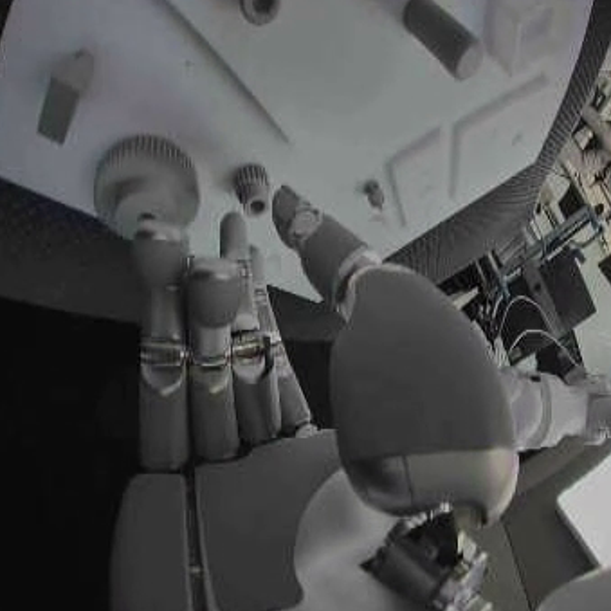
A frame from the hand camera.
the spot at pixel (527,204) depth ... 14.2 inches
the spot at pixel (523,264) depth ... 35.4 inches
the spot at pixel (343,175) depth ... 6.8 inches
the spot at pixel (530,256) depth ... 34.2 inches
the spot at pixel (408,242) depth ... 12.6 inches
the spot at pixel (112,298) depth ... 7.5 inches
